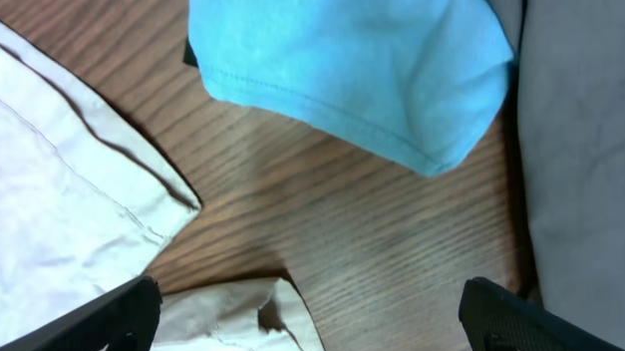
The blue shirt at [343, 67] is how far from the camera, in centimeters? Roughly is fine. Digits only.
16
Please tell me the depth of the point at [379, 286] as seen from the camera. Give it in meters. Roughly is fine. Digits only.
0.20
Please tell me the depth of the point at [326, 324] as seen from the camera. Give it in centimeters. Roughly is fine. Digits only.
21
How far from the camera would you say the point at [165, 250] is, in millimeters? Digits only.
203
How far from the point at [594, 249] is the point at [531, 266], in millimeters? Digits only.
36
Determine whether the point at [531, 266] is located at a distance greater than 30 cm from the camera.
Nope
